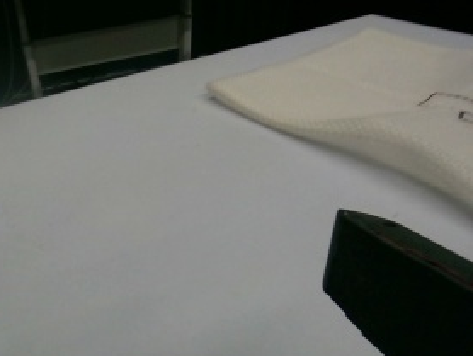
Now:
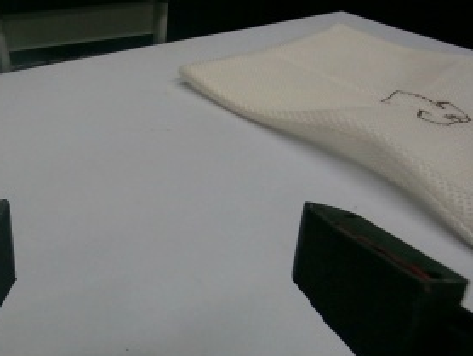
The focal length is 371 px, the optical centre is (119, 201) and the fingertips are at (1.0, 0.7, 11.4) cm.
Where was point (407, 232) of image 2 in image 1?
[457, 241]
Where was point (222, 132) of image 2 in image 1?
[252, 144]
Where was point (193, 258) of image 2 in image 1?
[224, 272]
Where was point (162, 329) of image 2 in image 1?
[192, 346]
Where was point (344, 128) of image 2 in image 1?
[379, 135]
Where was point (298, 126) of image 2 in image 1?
[330, 136]
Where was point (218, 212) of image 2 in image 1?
[251, 224]
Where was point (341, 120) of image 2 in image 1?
[375, 127]
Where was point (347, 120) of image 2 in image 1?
[382, 126]
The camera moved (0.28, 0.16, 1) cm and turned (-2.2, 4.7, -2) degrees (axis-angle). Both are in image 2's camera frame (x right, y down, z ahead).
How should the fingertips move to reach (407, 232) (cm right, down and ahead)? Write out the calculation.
Same point in image 1: (457, 241)
Lens distortion: small
Corrected for the turn = (457, 241) rotated by (2.2, -4.7, 2) degrees = (403, 235)
Parallax in x = 403 - 407 = -4 px, too small to triangulate
Estimated depth ≈ 23.6 cm
Right of the camera ≈ 18.6 cm
Down from the camera ≈ 2.0 cm
From the fingertips = (right, down, depth) - fingertips = (18.6, 2.0, 23.6) - (1.0, 0.7, 11.4) = (17.6, 1.3, 12.2) cm
Would closing now pinch that exact spot? no
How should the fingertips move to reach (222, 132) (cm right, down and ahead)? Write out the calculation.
Same point in image 1: (252, 144)
Lens distortion: small
Corrected for the turn = (252, 144) rotated by (2.2, -4.7, 2) degrees = (221, 135)
Parallax in y = 135 - 132 = 3 px, too small to triangulate
Estimated depth ≈ 32.2 cm
Right of the camera = (x - centre x) · depth / focal length = (222 - 119) · 32.2 / 371 = 8.9 cm
Down from the camera = (y - centre y) · depth / focal length = (132 - 201) · 32.2 / 371 = -6.0 cm
From the fingertips = (right, down, depth) - fingertips = (8.9, -6.0, 32.2) - (1.0, 0.7, 11.4) = (7.9, -6.7, 20.8) cm
Would closing now pinch that exact spot? no
